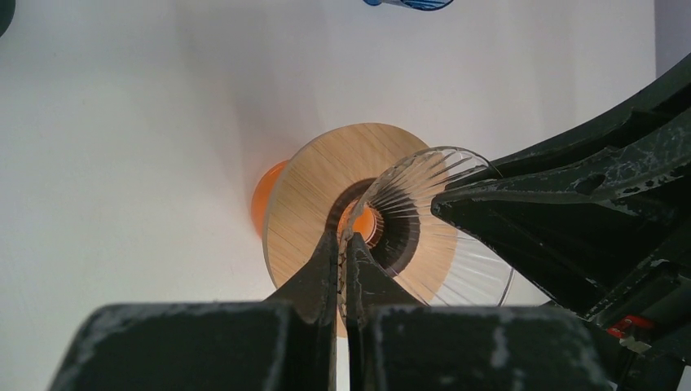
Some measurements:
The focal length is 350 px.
How distant is the spot at x=151, y=152 from the spot at x=354, y=165?
A. 0.098m B. 0.172m
B.
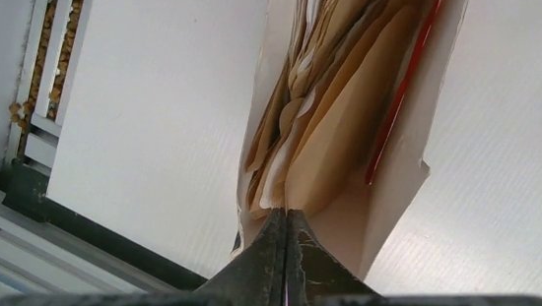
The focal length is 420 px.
How distant is the spot at x=238, y=293 from the spot at x=518, y=60?
A. 0.108m B. 0.050m C. 0.234m
C.
